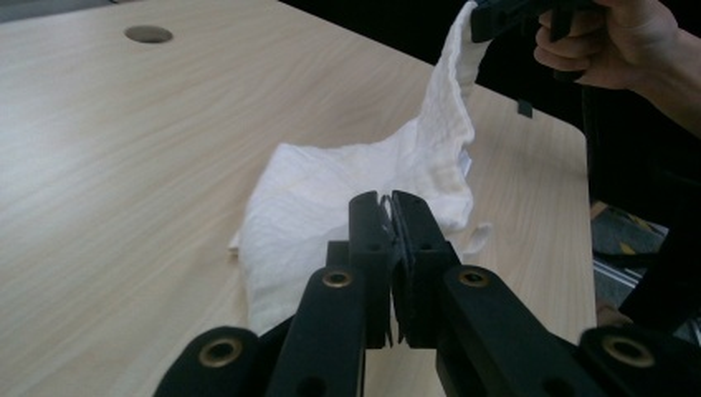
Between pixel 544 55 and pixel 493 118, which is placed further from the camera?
pixel 493 118

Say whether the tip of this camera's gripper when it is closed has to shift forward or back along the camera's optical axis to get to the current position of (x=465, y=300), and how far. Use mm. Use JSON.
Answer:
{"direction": "back", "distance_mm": 48}

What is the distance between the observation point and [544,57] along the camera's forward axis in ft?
1.009

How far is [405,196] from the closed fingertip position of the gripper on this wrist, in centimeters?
1.3

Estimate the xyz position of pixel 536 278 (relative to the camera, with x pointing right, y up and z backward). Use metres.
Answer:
(0.143, -0.062, -0.276)

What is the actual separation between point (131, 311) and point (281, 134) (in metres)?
0.192

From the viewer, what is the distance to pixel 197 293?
208 millimetres

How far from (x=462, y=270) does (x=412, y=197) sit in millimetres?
43

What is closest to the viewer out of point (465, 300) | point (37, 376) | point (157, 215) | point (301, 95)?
point (465, 300)

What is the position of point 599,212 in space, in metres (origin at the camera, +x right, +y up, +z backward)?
(1.058, -0.058, -1.516)

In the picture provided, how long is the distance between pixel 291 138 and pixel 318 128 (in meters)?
0.034

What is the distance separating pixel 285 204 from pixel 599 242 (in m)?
1.567

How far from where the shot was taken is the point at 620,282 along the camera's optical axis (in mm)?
1261

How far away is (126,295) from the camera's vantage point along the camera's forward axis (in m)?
0.198

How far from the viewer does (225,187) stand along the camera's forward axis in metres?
0.271

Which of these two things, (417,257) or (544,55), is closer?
(417,257)

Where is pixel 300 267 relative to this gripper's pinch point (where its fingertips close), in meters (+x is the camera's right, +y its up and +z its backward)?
(-0.038, -0.031, -0.088)

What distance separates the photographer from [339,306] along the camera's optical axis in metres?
0.065

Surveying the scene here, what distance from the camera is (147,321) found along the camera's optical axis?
0.191 metres

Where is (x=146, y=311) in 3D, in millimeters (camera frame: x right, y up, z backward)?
(-111, -62, -194)

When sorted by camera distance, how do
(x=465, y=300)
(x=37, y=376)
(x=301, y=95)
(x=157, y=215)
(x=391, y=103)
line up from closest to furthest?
1. (x=465, y=300)
2. (x=37, y=376)
3. (x=157, y=215)
4. (x=301, y=95)
5. (x=391, y=103)

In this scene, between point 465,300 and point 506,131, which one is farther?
point 506,131

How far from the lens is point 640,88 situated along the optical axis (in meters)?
0.324

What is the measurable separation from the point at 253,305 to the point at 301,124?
0.672 feet

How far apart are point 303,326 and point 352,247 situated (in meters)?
0.027

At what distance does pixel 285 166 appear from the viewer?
261mm

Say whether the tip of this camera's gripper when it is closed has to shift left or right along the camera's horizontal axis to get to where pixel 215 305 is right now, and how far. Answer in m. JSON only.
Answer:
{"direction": "left", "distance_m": 0.087}
